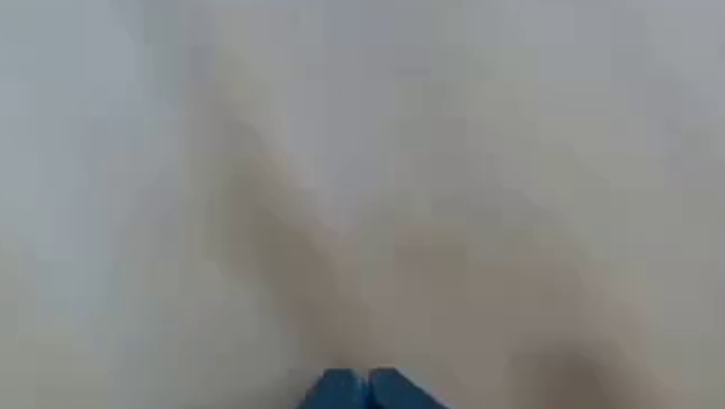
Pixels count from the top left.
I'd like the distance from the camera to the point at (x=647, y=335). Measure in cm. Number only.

10.4

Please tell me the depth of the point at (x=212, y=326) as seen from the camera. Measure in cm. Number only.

10.3

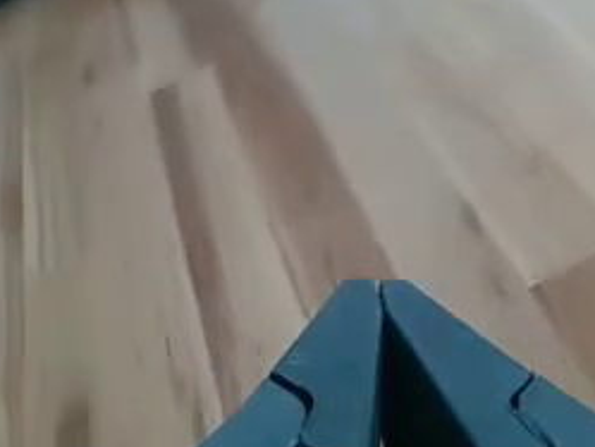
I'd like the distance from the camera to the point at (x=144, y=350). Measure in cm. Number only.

35.5

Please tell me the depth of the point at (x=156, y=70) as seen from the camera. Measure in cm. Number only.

50.2

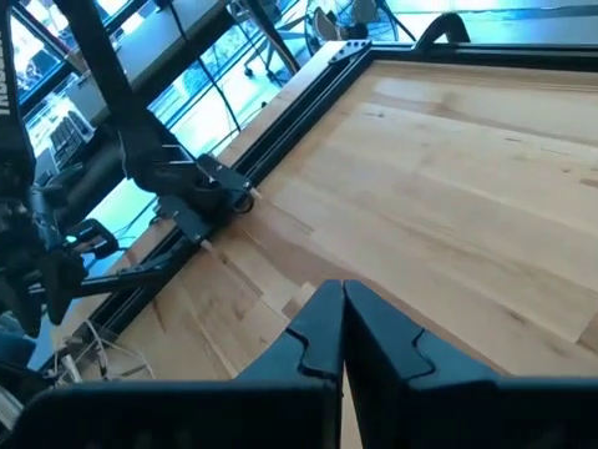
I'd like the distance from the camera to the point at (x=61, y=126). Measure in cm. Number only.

114.6

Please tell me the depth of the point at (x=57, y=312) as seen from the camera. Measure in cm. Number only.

44.3

